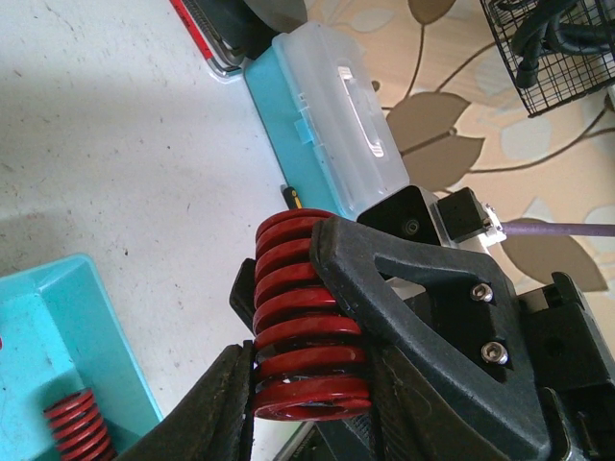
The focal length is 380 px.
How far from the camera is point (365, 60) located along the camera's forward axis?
58.9 centimetres

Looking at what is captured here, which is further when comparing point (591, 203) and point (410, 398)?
point (591, 203)

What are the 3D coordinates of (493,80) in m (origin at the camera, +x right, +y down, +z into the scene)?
(0.246, -0.212, 0.508)

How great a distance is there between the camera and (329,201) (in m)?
0.51

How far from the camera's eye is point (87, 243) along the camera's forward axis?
0.998ft

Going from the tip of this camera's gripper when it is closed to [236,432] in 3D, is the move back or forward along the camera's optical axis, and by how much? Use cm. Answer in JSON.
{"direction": "back", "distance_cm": 2.6}

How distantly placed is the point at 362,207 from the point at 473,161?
19.6 centimetres

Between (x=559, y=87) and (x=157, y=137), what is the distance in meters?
0.45

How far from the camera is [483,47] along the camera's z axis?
1.654ft

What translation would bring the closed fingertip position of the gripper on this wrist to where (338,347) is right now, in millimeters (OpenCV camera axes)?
(5, -8, -9)

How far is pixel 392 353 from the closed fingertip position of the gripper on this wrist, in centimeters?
2.3

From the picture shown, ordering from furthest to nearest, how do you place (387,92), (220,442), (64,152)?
(387,92) → (64,152) → (220,442)

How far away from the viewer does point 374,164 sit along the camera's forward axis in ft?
1.59

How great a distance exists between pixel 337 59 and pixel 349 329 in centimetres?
48.0

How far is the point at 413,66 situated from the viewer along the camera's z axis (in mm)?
557

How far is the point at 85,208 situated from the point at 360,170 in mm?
309

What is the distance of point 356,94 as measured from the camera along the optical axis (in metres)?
0.51

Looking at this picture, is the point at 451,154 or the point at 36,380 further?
the point at 451,154

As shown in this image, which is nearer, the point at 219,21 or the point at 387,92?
the point at 219,21

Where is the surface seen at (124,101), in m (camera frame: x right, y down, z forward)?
(-0.188, -0.133, 0.369)

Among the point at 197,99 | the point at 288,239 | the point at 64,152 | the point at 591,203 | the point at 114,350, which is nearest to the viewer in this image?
the point at 288,239

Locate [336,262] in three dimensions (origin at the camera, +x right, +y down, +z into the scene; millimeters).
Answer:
(5, 6, 87)

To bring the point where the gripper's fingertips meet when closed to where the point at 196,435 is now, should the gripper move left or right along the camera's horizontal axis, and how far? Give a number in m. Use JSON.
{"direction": "left", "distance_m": 0.018}

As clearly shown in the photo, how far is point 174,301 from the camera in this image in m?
0.35

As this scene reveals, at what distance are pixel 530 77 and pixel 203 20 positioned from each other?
40.0cm

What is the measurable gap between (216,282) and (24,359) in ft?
0.58

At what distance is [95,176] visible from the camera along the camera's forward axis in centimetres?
32.5
